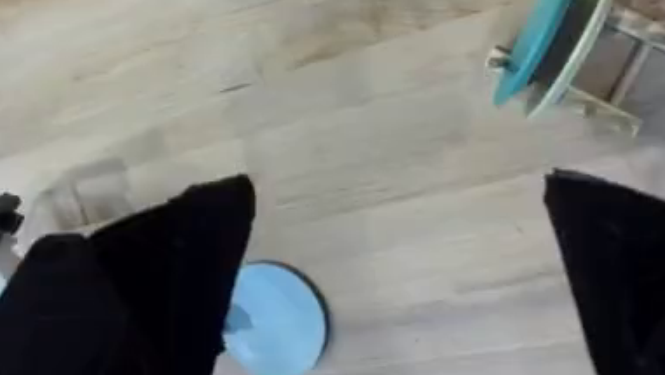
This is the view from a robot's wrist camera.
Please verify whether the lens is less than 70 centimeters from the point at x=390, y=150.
yes
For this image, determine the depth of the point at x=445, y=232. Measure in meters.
approx. 0.544 meters
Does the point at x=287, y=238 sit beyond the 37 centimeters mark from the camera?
yes
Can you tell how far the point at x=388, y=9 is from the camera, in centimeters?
approx. 52.1 centimeters
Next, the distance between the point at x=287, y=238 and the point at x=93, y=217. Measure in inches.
approx. 8.7 inches
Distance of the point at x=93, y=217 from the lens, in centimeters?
approx. 68.8 centimeters
